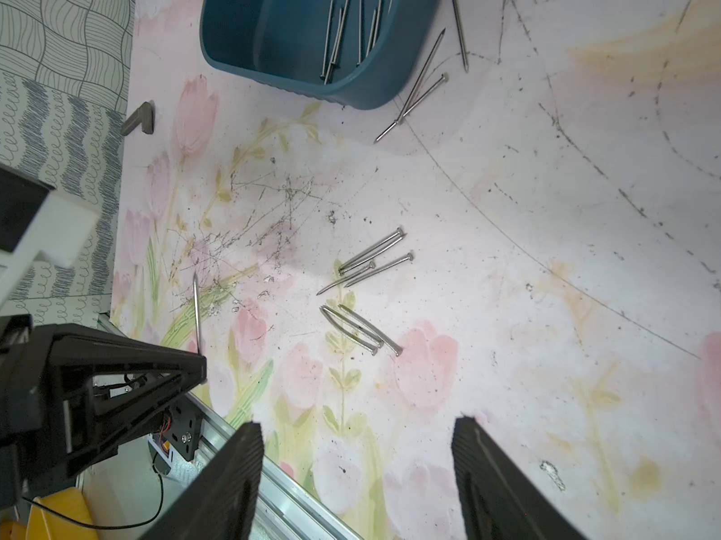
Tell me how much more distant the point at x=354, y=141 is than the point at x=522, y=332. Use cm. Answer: Approximately 7 centimetres
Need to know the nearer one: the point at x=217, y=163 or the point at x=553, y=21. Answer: The point at x=553, y=21
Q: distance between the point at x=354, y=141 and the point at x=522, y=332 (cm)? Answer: Approximately 21 centimetres
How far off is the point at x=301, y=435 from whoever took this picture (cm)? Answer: Approximately 33 centimetres
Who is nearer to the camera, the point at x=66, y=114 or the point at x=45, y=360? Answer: The point at x=45, y=360
